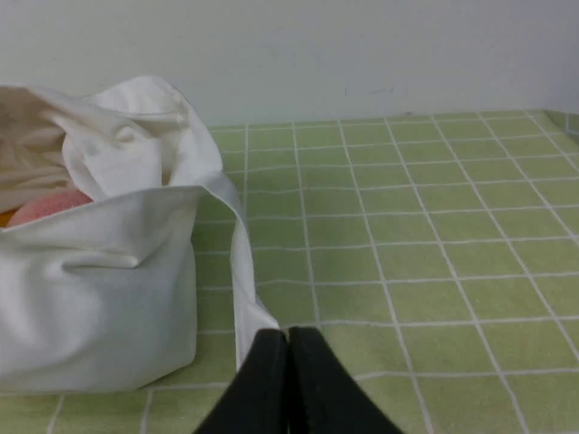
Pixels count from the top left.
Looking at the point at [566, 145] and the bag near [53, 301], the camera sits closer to the bag near [53, 301].
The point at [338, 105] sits 530 mm from the camera.
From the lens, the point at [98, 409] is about 273 mm away.
